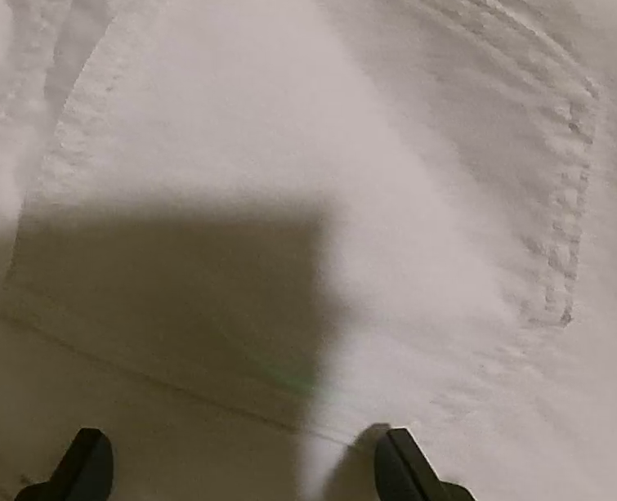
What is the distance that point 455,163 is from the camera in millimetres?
120

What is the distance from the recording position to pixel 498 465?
11.6cm

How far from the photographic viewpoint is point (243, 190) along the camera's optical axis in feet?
0.387

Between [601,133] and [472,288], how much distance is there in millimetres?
56

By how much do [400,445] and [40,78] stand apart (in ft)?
0.454

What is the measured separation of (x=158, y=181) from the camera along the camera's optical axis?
4.72 inches

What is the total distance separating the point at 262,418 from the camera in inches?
4.72

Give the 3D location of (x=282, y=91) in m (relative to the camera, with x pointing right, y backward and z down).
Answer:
(-0.006, -0.118, -0.039)

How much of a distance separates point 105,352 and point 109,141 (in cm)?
5.6

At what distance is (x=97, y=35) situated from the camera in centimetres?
12.2

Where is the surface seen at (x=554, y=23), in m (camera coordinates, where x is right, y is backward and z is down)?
(0.068, -0.114, -0.062)

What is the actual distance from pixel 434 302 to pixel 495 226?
2.5 centimetres

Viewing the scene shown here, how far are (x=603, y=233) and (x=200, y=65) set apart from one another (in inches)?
4.39

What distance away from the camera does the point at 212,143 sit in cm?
11.9

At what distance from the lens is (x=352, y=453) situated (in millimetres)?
118

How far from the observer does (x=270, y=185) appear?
0.117 meters

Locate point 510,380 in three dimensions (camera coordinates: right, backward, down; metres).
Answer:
(0.052, -0.117, 0.031)

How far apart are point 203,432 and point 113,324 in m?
0.037
